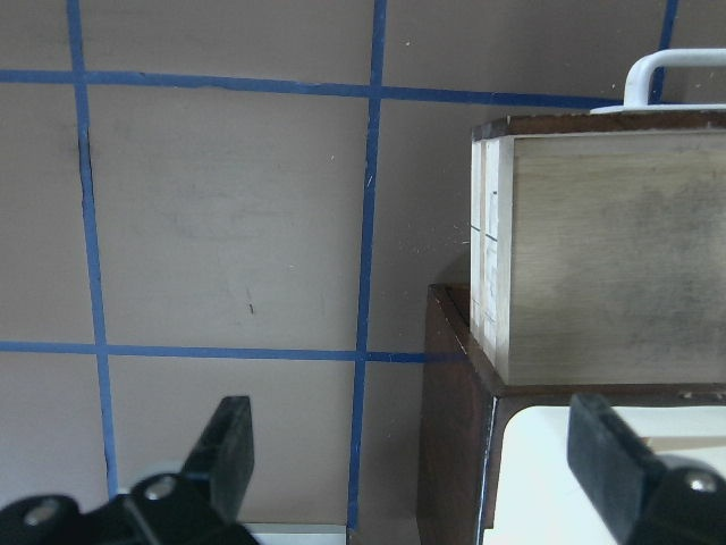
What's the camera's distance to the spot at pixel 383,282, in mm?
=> It's about 480 millimeters away.
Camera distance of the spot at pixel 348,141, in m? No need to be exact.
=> 0.45 meters or so.
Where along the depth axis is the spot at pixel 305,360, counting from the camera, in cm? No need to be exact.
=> Somewhere near 50 centimeters.
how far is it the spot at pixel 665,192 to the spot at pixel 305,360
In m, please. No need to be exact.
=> Just about 0.32 meters.
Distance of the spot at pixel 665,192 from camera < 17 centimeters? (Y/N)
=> N
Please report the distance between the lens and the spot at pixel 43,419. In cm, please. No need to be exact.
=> 50 centimeters or so.
